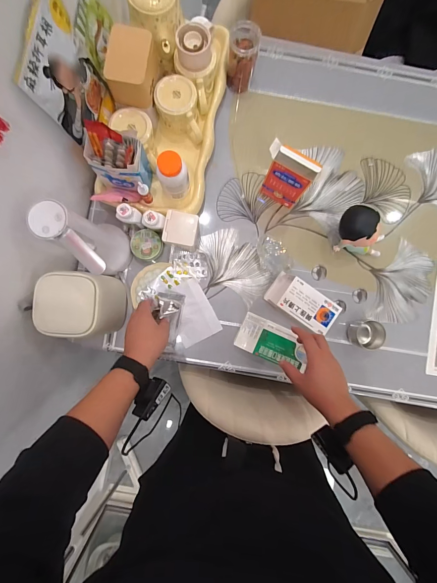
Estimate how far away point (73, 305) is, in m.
0.520
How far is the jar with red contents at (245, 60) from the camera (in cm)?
65.0
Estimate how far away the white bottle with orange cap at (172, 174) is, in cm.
59.1
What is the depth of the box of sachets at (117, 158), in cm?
57.4
